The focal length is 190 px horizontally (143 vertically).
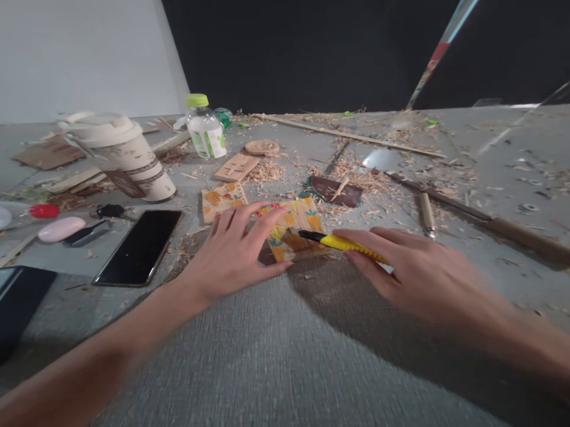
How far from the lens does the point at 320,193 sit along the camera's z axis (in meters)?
0.38

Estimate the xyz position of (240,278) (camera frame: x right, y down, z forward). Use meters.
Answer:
(-0.051, 0.098, 0.208)

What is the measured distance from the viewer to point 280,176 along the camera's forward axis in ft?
1.38

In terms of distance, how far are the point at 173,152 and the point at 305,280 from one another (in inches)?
20.40

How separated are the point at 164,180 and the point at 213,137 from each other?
165 millimetres

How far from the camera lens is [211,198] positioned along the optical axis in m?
0.34

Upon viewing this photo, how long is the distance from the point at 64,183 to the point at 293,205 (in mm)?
524

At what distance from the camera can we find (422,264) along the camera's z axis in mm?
176

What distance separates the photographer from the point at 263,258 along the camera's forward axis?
283 mm

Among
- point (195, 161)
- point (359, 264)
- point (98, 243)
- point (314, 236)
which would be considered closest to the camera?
point (359, 264)

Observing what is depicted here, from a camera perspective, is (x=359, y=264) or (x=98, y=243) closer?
(x=359, y=264)

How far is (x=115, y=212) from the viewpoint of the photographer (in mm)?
331

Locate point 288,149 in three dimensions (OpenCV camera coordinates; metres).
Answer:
(0.009, -0.228, 0.504)

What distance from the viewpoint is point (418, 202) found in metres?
0.38

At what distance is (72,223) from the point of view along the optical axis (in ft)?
0.95

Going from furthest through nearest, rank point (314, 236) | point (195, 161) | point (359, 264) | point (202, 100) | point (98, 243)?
point (195, 161) → point (202, 100) → point (98, 243) → point (314, 236) → point (359, 264)

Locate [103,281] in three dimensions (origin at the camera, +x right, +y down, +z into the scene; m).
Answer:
(-0.256, 0.128, 0.240)

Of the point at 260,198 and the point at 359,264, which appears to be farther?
the point at 260,198

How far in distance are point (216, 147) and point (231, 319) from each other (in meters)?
0.42

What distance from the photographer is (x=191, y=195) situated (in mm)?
366

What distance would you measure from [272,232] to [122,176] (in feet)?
0.83

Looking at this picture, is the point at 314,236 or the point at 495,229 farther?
the point at 495,229

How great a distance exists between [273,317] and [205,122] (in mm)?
461
